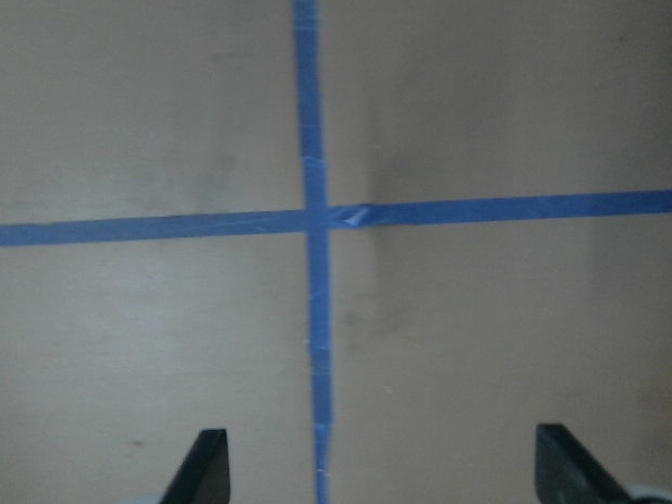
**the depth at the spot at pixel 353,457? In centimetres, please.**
Around 24.8 cm.

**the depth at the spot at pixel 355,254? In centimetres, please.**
Around 22.2 cm.

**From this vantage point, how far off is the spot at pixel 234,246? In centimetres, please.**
Around 22.3 cm.

